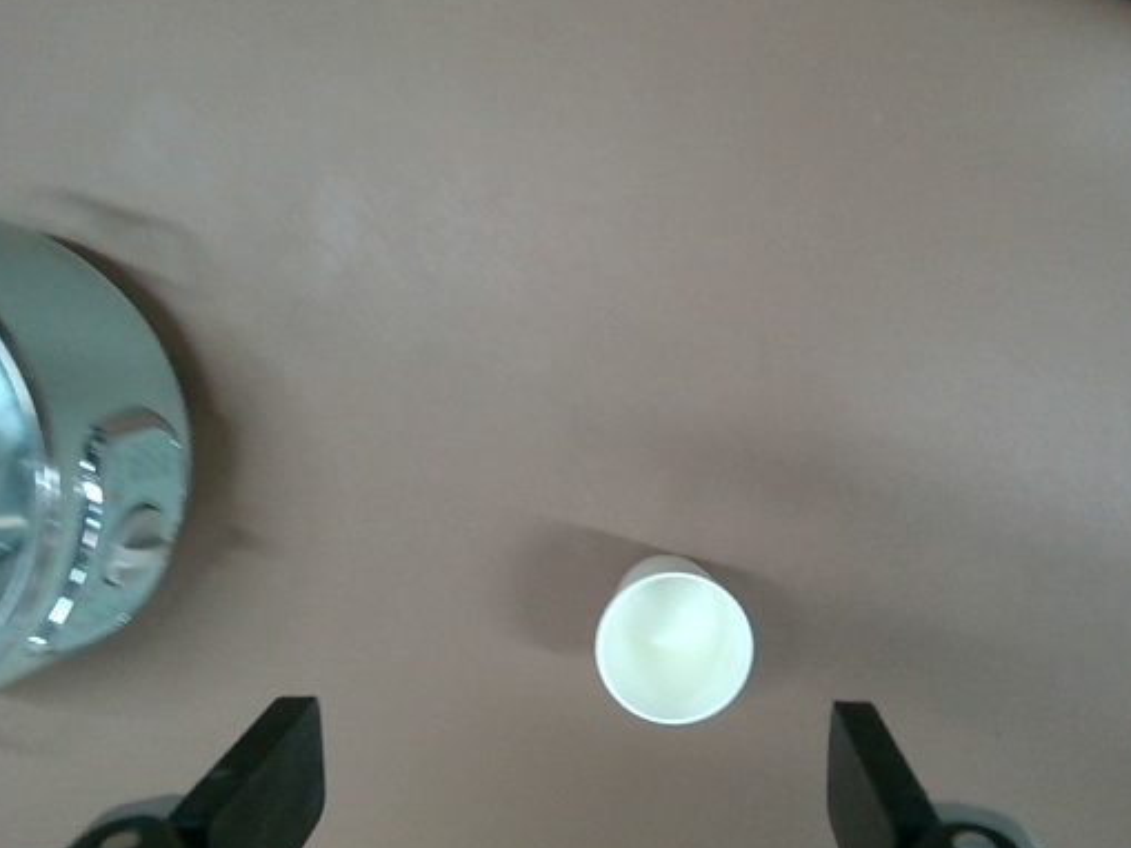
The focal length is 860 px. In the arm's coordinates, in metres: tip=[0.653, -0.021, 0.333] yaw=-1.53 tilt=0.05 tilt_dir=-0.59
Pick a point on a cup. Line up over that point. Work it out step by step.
Cup: at (674, 647)
Where the gripper would land: (596, 501)
Offset right in the picture ≈ 0.039 m
Offset up in the picture ≈ -0.065 m
Picture right, in the arm's axes = (cos(yaw), sin(yaw)) = (cos(-1.53), sin(-1.53)) = (0.041, -0.999)
Picture up, in the arm's axes = (-sin(yaw), cos(yaw)) = (0.999, 0.041)
Move = offset right * picture right + offset up * picture up = 0.039 * (0.041, -0.999) + (-0.065) * (0.999, 0.041) = (-0.063, -0.042) m
New position = tip + move = (0.653, -0.021) + (-0.063, -0.042) = (0.590, -0.063) m
Length of the move = sqrt((-0.063)^2 + (-0.042)^2) = 0.076 m
Lined up already (within 0.02 m)? 0.076 >= 0.02, so no
